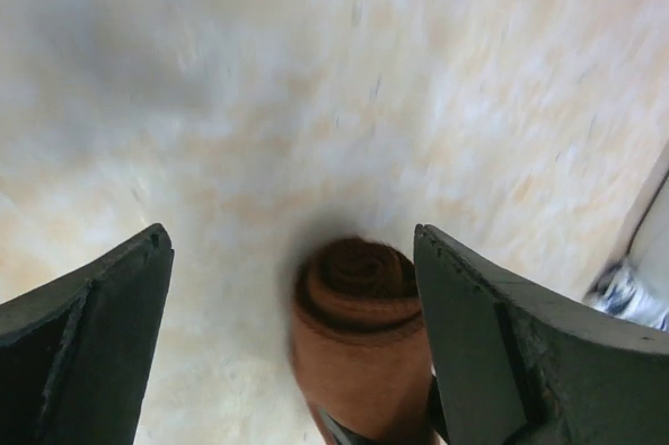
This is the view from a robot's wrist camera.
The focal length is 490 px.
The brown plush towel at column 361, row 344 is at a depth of 20.4cm.
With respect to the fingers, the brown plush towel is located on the right.
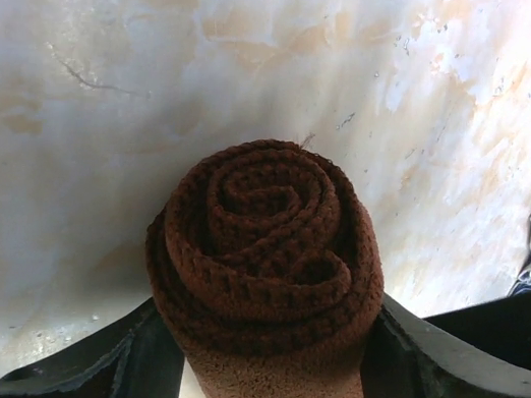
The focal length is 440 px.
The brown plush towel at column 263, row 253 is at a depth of 10.1cm.
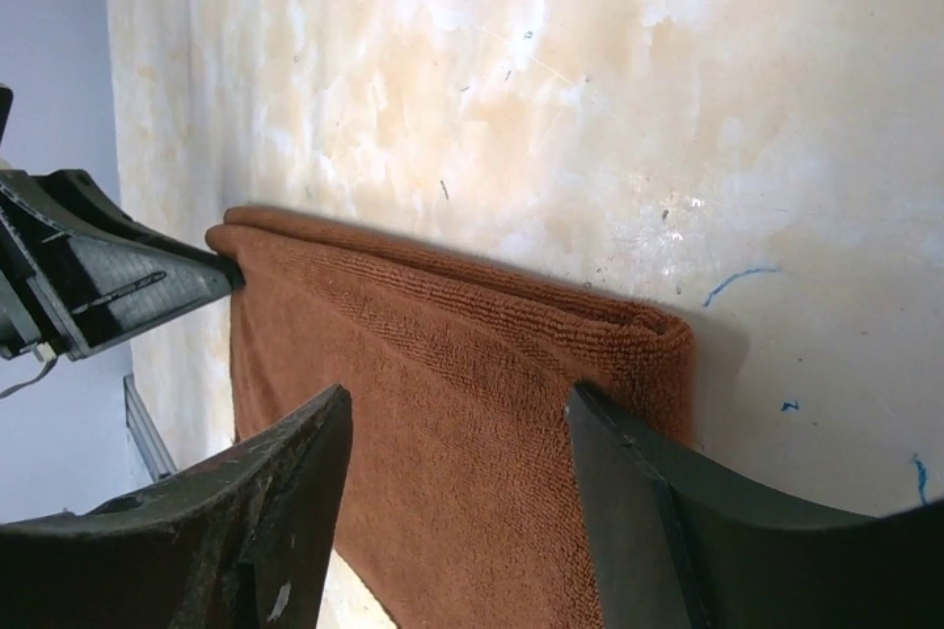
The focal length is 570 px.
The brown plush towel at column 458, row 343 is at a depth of 18.5cm.
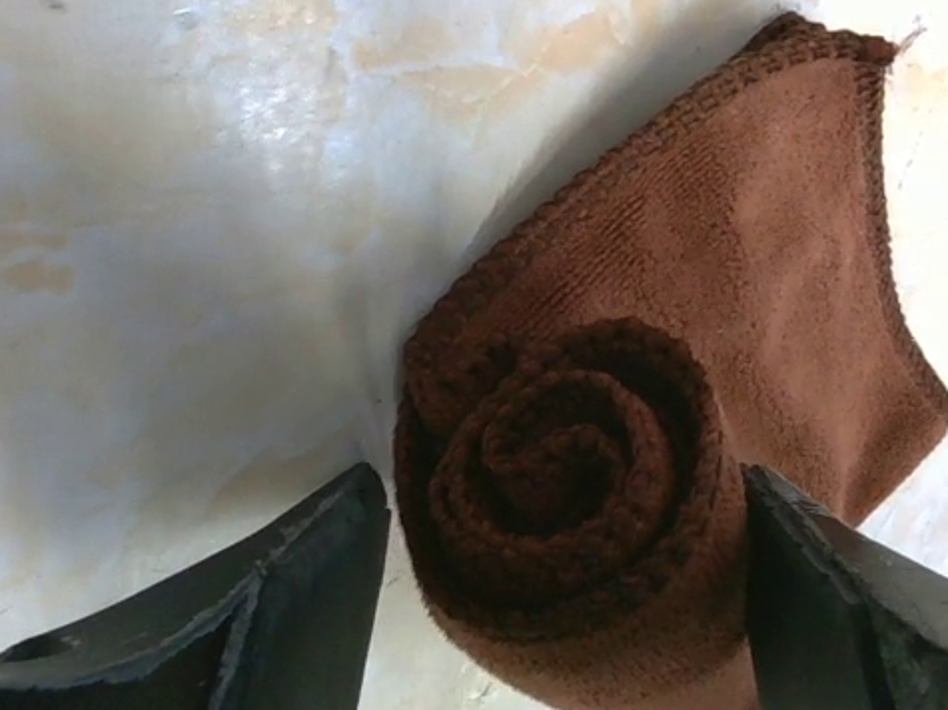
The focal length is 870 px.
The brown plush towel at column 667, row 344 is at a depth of 12.8cm.
